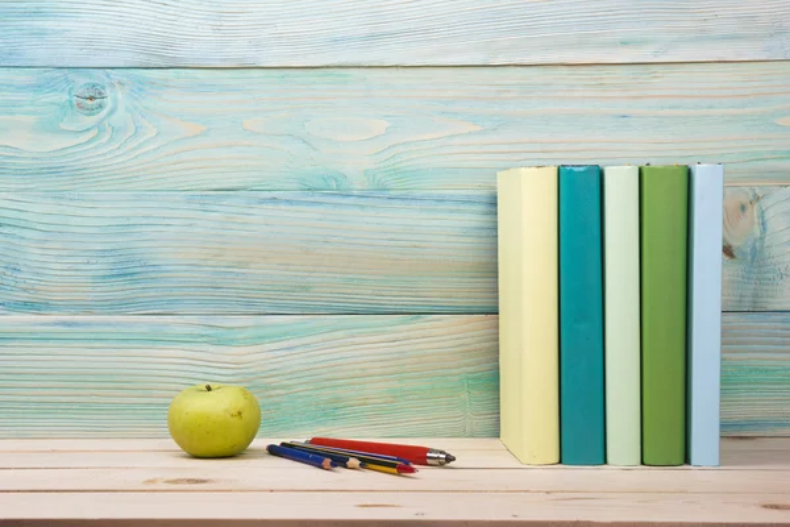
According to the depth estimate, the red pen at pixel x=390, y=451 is 108.3 centimetres from the camera.
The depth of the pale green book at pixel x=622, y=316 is 105.0 centimetres.
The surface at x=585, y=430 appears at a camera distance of 105.7 centimetres.
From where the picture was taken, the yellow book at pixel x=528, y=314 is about 105.2 centimetres away.
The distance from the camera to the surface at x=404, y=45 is 117.2 centimetres.
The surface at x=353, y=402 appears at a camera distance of 117.5 centimetres.
